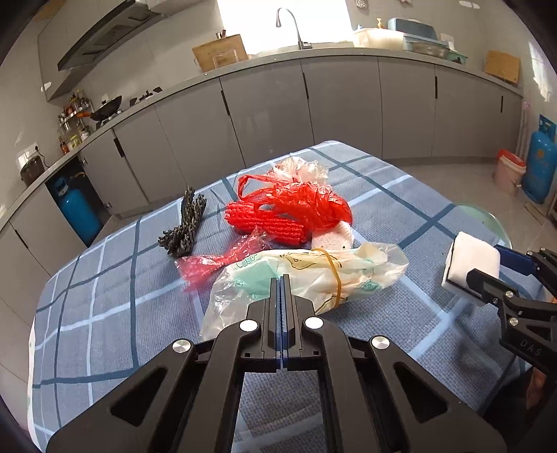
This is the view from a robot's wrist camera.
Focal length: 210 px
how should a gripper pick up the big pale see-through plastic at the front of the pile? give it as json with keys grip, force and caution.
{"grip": "pinch a raised fold", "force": "light", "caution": "lift slowly so it doesn't drag the other pieces along"}

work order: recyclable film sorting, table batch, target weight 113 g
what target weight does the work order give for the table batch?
the target weight is 113 g.

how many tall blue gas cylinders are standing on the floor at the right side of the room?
there's one.

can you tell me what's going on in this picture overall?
it's a kitchen with grey cabinets along the walls, and a table in front covered with a blue checked cloth. a pile of crumpled plastic and other soft bits sits on the table, some of it red, some pale and some dark. black gripper parts reach in from the bottom, and another black gripper at the right is holding something white.

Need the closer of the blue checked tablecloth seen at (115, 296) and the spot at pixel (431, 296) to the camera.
the spot at pixel (431, 296)

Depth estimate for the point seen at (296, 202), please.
23.8 centimetres

